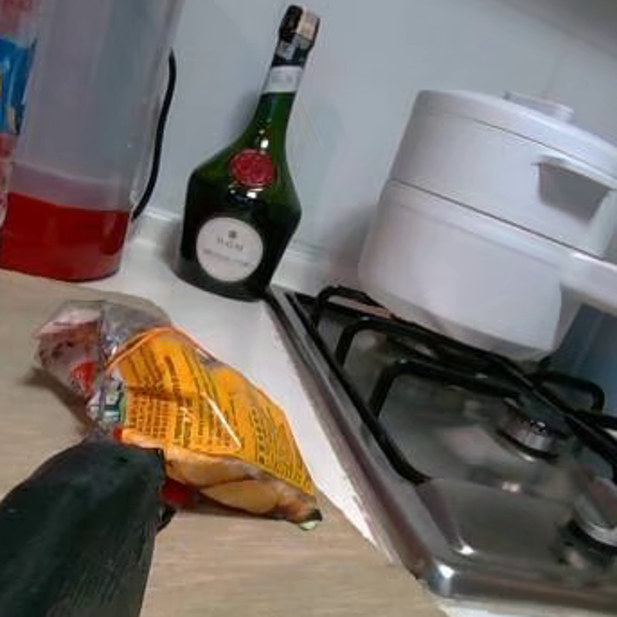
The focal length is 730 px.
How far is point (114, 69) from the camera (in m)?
0.473
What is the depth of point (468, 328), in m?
0.553
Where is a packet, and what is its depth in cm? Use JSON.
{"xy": [155, 393], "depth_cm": 26.3}
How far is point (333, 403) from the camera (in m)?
0.439
